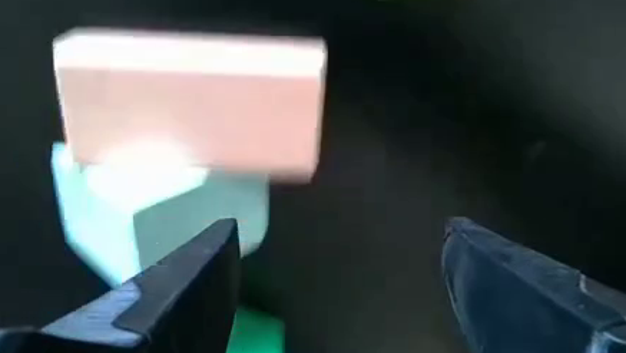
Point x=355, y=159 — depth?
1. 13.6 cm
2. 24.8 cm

1

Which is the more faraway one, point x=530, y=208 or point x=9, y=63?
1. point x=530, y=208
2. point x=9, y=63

1

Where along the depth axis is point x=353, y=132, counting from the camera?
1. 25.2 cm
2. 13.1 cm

2

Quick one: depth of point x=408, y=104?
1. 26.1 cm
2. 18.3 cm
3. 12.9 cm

3

